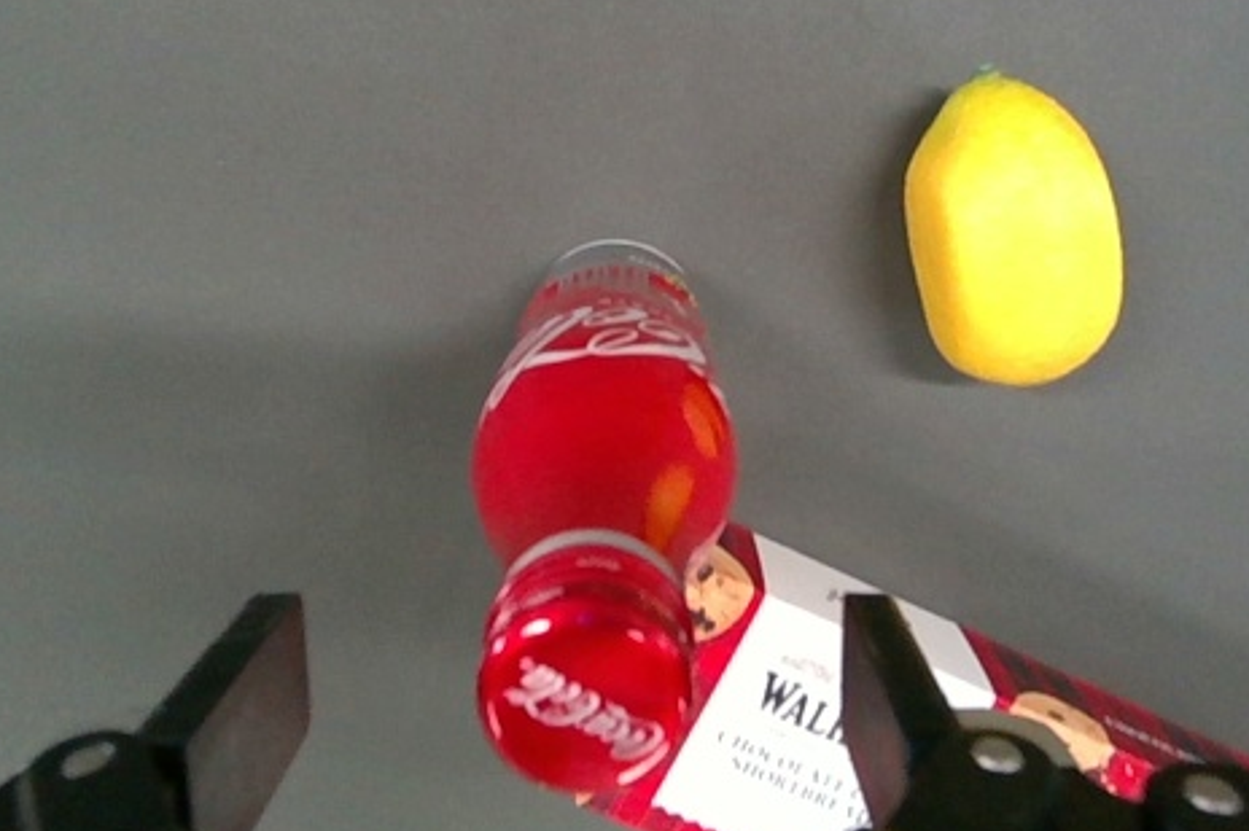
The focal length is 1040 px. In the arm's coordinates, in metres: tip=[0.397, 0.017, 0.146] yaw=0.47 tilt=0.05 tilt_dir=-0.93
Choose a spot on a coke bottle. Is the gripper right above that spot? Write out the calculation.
Coke bottle: pixel (601, 482)
Going straight down, the gripper lands at: (561, 623)
Error right in the image ≈ 0.006 m
Error up in the image ≈ 0.014 m
Image right, in the arm's axes = (cos(yaw), sin(yaw)) = (cos(0.47), sin(0.47)) = (0.892, 0.453)
Image up, in the arm's axes = (-sin(yaw), cos(yaw)) = (-0.453, 0.892)
Move = error right × image right + error up × image up = 0.006 × (0.892, 0.453) + 0.014 × (-0.453, 0.892) = (-0.001, 0.015) m
Goal = tip + move = (0.397, 0.017) + (-0.001, 0.015) = (0.396, 0.032) m
Distance to move = √((-0.001)² + 0.015²) = 0.015 m
Lined up (within 0.02 m)? 0.015 < 0.02, so yes
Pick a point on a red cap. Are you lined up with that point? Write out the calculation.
Red cap: pixel (585, 692)
Going straight down, the gripper lands at: (561, 623)
Error right in the image ≈ 0.004 m
Error up in the image ≈ 0.002 m
Image right, in the arm's axes = (cos(yaw), sin(yaw)) = (cos(0.47), sin(0.47)) = (0.892, 0.453)
Image up, in the arm's axes = (-sin(yaw), cos(yaw)) = (-0.453, 0.892)
Move = error right × image right + error up × image up = 0.004 × (0.892, 0.453) + 0.002 × (-0.453, 0.892) = (0.003, 0.004) m
Goal = tip + move = (0.397, 0.017) + (0.003, 0.004) = (0.400, 0.021) m
Distance to move = √(0.003² + 0.004²) = 0.005 m
Lined up (within 0.02 m)? 0.005 < 0.02, so yes
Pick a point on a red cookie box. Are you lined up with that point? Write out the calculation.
Red cookie box: pixel (781, 719)
Going straight down, the gripper lands at: (561, 623)
Error right in the image ≈ 0.053 m
Error up in the image ≈ -0.100 m
Image right, in the arm's axes = (cos(yaw), sin(yaw)) = (cos(0.47), sin(0.47)) = (0.892, 0.453)
Image up, in the arm's axes = (-sin(yaw), cos(yaw)) = (-0.453, 0.892)
Move = error right × image right + error up × image up = 0.053 × (0.892, 0.453) + (-0.100) × (-0.453, 0.892) = (0.093, -0.065) m
Goal = tip + move = (0.397, 0.017) + (0.093, -0.065) = (0.490, -0.048) m
Distance to move = √(0.093² + (-0.065)²) = 0.113 m
Lined up (within 0.02 m)? 0.113 ≥ 0.02, so no
